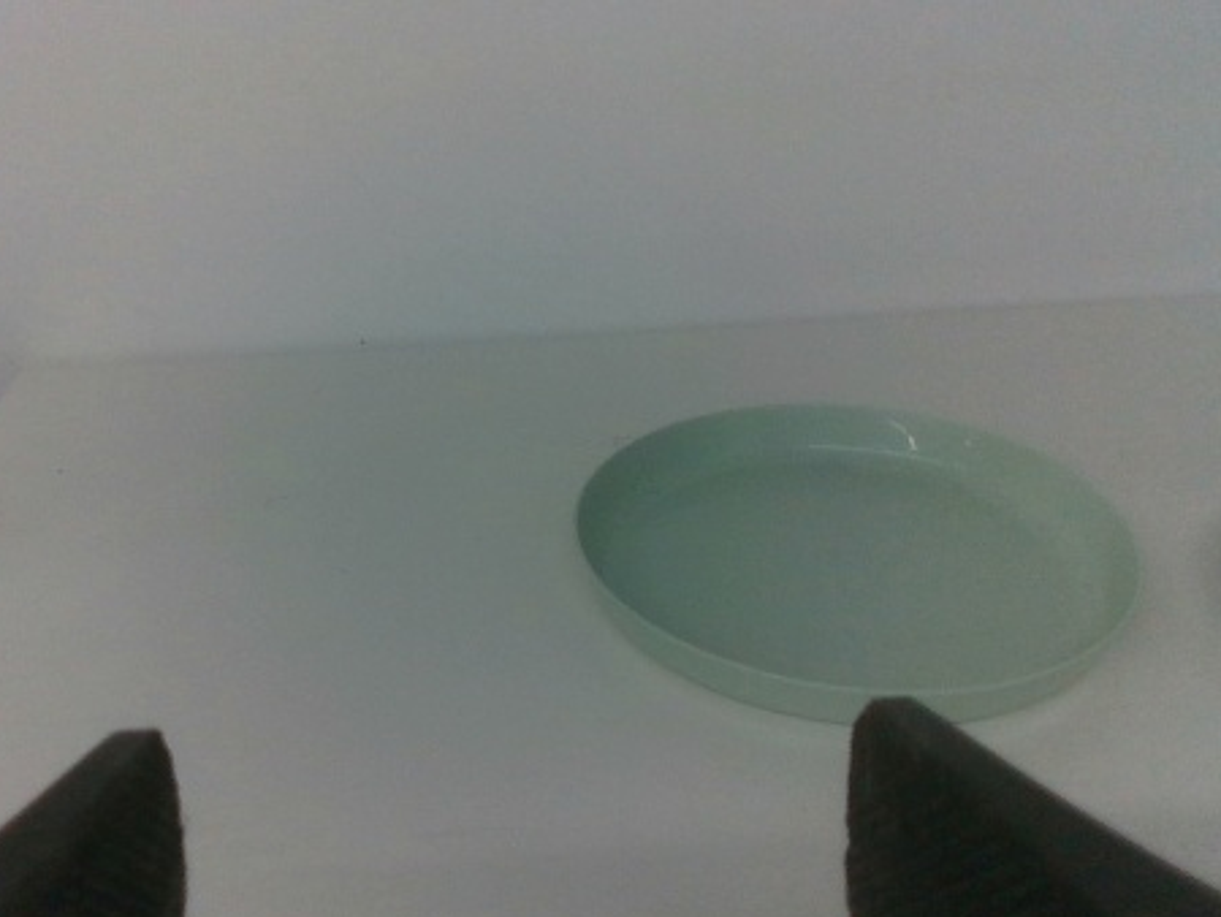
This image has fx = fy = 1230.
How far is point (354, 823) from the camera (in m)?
0.336
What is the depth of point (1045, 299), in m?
0.634
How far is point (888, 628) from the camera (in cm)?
39.7
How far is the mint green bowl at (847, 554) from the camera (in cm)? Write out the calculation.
True size ≈ 17.9 cm
Opposite edges: (590, 562), (1135, 562)
Apparent size = 1135 − 590 = 545 px
Depth = focal length × true size / apparent size = 1230 × 17.9 / 545 = 40.4 cm
